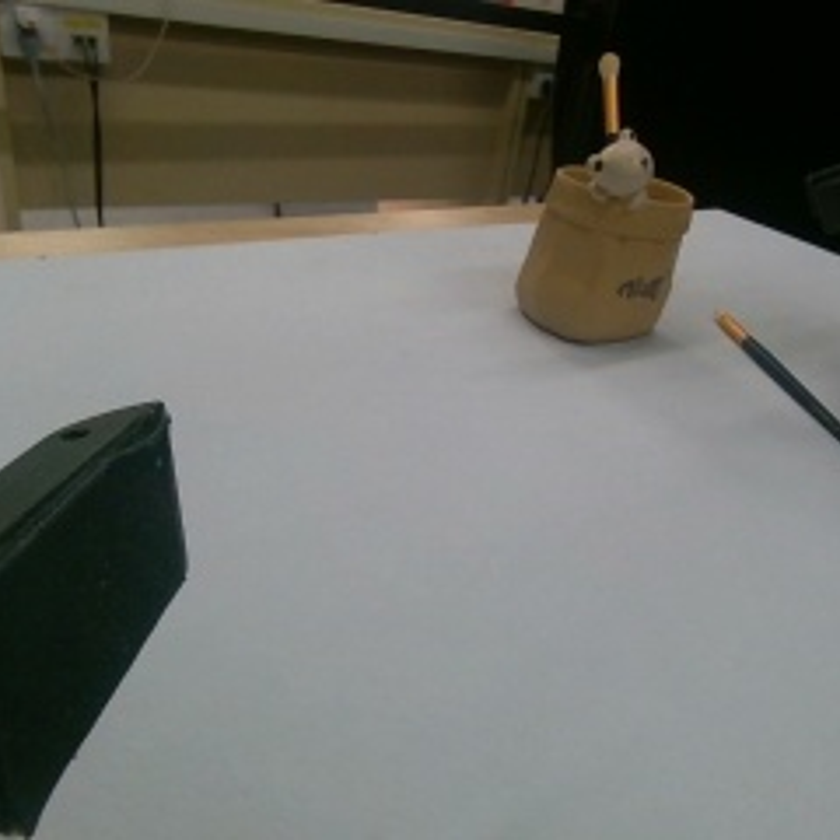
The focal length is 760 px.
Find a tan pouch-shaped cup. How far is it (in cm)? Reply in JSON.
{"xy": [607, 243], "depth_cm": 37.6}
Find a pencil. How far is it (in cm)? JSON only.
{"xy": [726, 320], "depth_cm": 45.5}
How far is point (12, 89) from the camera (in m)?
1.320
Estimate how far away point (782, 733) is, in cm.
20.2
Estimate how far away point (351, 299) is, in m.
0.405
